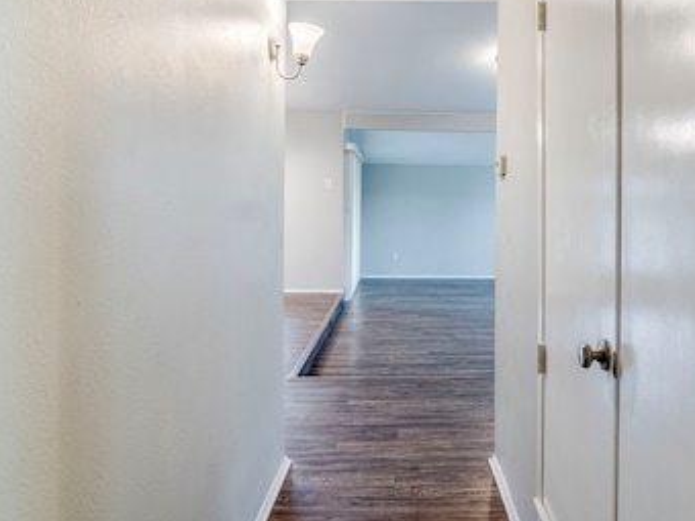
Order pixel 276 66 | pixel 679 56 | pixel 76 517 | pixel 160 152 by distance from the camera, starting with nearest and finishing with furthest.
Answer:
1. pixel 679 56
2. pixel 76 517
3. pixel 160 152
4. pixel 276 66

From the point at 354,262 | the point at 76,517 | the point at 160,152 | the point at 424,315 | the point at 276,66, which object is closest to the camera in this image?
the point at 76,517

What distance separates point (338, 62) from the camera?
163 inches

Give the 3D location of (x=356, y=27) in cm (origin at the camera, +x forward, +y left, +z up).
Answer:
(332, -7, 152)

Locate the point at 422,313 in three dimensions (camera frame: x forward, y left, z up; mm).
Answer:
(6003, -882, -575)

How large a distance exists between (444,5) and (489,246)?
6474 millimetres

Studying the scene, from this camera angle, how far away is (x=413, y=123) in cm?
596

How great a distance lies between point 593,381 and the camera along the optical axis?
1167 mm

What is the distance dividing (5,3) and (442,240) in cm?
852

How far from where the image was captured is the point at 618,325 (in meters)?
1.02

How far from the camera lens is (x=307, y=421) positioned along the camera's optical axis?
303cm

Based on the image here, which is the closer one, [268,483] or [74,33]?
[74,33]

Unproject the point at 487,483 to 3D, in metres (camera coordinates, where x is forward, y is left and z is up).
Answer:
(2.30, -0.61, -0.94)

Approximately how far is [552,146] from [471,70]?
115 inches

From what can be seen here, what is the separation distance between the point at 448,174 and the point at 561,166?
7678 mm

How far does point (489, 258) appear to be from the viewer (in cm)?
890

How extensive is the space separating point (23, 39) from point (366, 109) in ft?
18.1

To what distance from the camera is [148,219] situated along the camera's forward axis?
1.10 m

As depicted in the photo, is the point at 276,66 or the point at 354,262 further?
the point at 354,262

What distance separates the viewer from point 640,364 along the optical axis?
924 mm

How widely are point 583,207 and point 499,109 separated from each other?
1075 millimetres

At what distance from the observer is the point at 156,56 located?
1112mm
